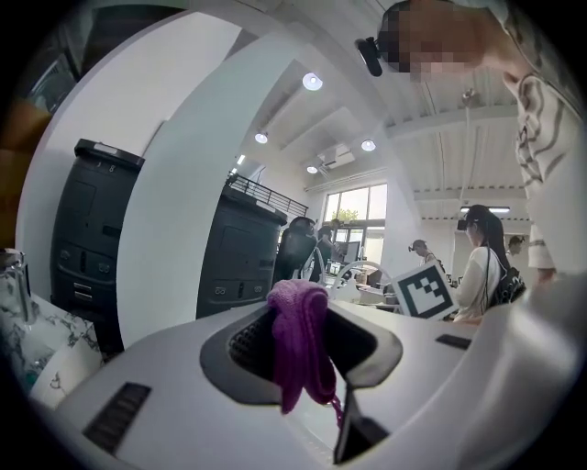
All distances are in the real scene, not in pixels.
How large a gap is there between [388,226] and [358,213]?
1.50m

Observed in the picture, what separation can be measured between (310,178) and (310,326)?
8085 millimetres

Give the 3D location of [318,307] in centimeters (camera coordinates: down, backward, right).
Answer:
(5.1, -8.9, 1.6)

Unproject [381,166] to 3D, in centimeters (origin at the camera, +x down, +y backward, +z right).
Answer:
(-249.3, -437.3, 316.6)

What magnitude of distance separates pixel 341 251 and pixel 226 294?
252.8 centimetres

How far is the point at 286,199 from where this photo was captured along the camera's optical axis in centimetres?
688.1

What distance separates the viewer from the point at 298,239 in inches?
50.60

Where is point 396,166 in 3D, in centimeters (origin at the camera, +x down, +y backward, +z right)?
(-102.5, -171.7, 153.9)

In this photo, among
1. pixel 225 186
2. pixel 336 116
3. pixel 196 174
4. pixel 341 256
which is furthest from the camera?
pixel 336 116

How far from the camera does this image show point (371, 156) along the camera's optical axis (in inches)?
184.32

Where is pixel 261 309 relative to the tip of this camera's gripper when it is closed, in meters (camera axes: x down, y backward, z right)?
(-0.002, 0.024, -0.031)

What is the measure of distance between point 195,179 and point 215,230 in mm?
336

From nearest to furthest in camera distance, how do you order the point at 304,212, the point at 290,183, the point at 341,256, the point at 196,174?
the point at 196,174
the point at 341,256
the point at 290,183
the point at 304,212

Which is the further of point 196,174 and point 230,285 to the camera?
point 230,285

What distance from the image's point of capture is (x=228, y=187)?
0.55 m

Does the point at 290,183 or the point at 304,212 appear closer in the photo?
the point at 290,183

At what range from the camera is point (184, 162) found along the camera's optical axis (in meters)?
0.26

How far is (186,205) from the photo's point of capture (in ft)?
0.89

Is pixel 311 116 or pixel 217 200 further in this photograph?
pixel 311 116

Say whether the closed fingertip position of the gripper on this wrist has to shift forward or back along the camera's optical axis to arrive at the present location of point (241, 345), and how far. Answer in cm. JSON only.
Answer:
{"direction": "back", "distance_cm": 4.9}

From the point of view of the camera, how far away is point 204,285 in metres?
0.54

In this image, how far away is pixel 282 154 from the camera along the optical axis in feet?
20.27

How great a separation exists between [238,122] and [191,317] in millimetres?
551

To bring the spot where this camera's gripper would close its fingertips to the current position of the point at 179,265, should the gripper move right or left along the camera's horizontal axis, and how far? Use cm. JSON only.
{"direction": "left", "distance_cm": 28.0}

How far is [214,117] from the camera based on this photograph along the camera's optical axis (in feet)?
0.92

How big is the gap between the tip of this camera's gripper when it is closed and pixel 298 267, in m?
1.26

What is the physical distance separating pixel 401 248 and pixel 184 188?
530.2cm
